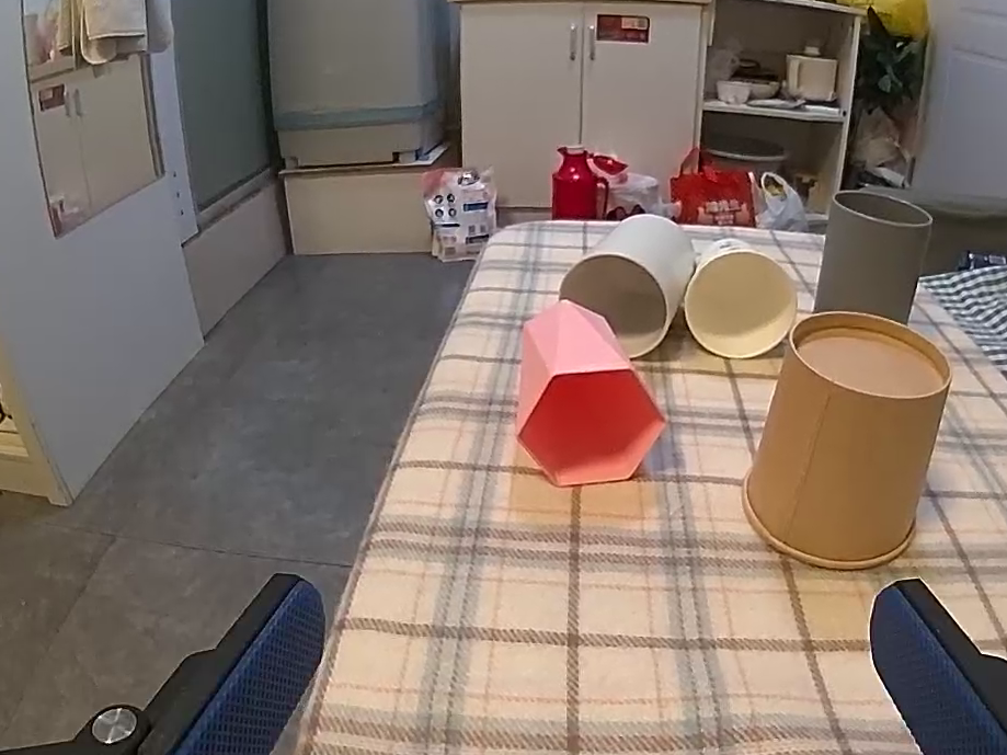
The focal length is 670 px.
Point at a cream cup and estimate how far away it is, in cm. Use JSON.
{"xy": [739, 297], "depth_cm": 42.7}
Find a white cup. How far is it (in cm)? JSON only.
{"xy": [627, 284], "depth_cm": 41.8}
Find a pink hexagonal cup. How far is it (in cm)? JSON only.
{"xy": [583, 399], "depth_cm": 30.4}
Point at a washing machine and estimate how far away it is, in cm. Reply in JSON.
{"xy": [358, 37], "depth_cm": 161.7}
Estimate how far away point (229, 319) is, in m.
1.594
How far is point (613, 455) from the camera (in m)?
0.322
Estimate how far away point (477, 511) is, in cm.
30.7
